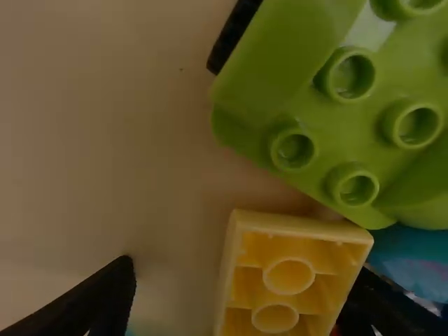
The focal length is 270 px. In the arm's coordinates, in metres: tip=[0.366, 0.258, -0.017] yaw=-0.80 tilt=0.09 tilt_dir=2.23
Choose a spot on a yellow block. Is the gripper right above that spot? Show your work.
Yellow block: at (301, 225)
Going straight down, the gripper lands at: (231, 269)
Gap right in the image ~ 0.018 m
Gap up in the image ~ 0.034 m
Image right, in the arm's axes = (cos(yaw), sin(yaw)) = (cos(-0.80), sin(-0.80)) = (0.697, -0.717)
Image up, in the arm's axes = (-sin(yaw), cos(yaw)) = (0.717, 0.697)
Move = gap right * image right + gap up * image up = 0.018 * (0.697, -0.717) + 0.034 * (0.717, 0.697) = (0.037, 0.011) m
New position = tip + move = (0.366, 0.258) + (0.037, 0.011) = (0.403, 0.269) m
Length of the move = sqrt(0.037**2 + 0.011**2) = 0.039 m
Lined up (within 0.02 m)? 0.039 >= 0.02, so no
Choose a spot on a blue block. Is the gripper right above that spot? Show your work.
Blue block: at (417, 262)
Going straight down, the gripper lands at: (231, 269)
Gap right in the image ~ 0.046 m
Gap up in the image ~ 0.023 m
Image right, in the arm's axes = (cos(yaw), sin(yaw)) = (cos(-0.80), sin(-0.80)) = (0.697, -0.717)
Image up, in the arm's axes = (-sin(yaw), cos(yaw)) = (0.717, 0.697)
Move = gap right * image right + gap up * image up = 0.046 * (0.697, -0.717) + 0.023 * (0.717, 0.697) = (0.049, -0.017) m
New position = tip + move = (0.366, 0.258) + (0.049, -0.017) = (0.415, 0.241) m
Length of the move = sqrt(0.049**2 + (-0.017)**2) = 0.052 m
Lined up (within 0.02 m)? 0.052 >= 0.02, so no
